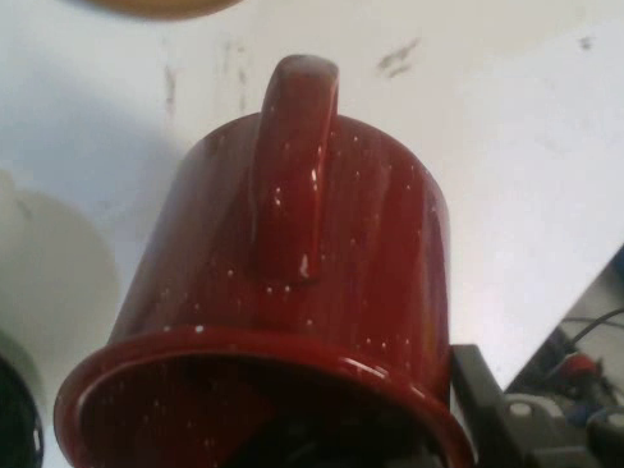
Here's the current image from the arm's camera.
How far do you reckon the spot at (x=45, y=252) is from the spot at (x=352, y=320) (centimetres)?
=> Approximately 24.1 centimetres
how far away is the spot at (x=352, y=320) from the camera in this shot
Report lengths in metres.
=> Approximately 0.138 metres
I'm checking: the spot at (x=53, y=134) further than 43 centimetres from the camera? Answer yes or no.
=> No
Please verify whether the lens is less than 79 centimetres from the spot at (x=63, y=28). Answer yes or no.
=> Yes
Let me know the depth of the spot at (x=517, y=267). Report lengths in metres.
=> Approximately 0.398 metres
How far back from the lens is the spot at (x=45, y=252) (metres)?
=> Approximately 0.344 metres
